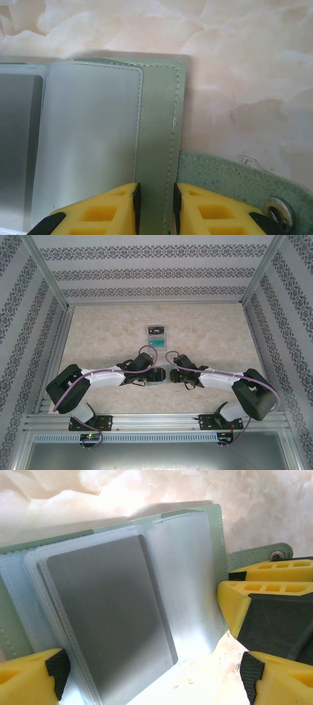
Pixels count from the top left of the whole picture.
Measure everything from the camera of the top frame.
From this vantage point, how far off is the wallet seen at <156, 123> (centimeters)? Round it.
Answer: 9 centimeters.
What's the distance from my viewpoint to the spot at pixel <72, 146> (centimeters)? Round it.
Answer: 10 centimeters.
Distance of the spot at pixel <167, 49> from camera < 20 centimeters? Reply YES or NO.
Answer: YES.
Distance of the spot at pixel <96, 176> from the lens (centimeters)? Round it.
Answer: 10 centimeters.
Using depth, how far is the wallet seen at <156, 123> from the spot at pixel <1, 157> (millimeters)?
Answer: 92 millimeters.
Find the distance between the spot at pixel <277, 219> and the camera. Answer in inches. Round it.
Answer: 3 inches.
